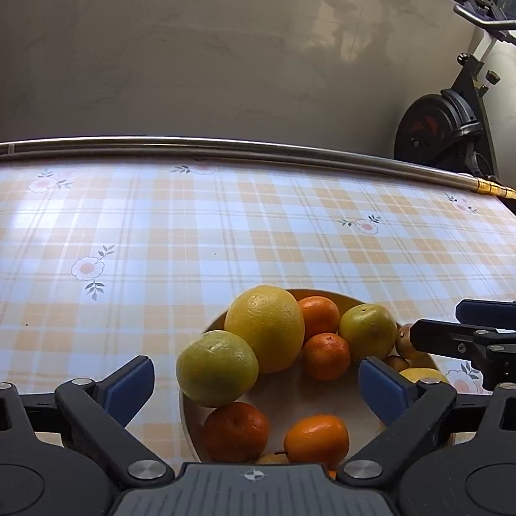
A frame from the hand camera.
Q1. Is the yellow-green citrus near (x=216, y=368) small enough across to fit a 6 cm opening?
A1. Yep

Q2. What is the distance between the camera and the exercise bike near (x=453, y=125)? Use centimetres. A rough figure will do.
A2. 114 cm

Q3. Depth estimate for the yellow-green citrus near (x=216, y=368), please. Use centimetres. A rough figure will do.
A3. 19 cm

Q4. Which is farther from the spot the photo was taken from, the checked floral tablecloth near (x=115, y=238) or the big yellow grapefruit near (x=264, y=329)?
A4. The checked floral tablecloth

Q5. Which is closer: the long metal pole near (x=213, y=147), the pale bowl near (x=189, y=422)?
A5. The pale bowl

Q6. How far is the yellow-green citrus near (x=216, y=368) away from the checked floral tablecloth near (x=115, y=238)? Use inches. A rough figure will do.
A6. 8 in

